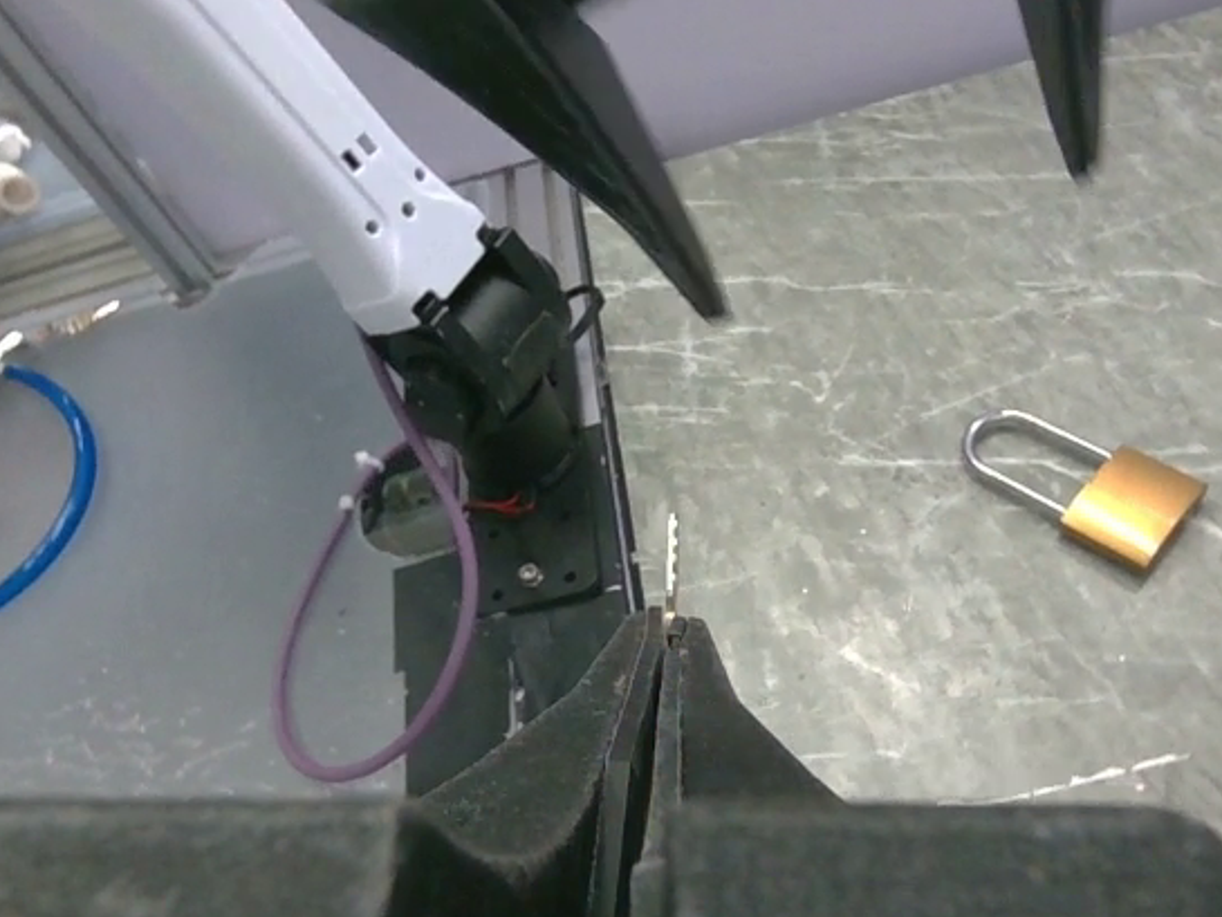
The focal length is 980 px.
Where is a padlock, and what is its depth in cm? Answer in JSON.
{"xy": [1124, 516], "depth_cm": 45.7}
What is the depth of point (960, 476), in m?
0.51
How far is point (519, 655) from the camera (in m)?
0.49
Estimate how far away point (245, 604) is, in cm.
54.9
